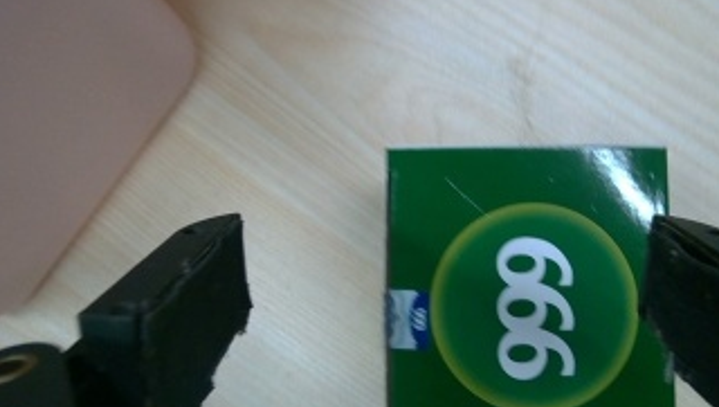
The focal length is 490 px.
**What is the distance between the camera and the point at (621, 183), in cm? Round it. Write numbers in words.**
Twelve centimetres.

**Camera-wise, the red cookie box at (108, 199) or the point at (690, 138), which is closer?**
Not in the image.

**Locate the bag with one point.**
Bag not found.

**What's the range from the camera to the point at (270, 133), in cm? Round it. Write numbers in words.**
Twenty-one centimetres.

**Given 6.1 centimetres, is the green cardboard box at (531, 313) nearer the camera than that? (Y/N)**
N.

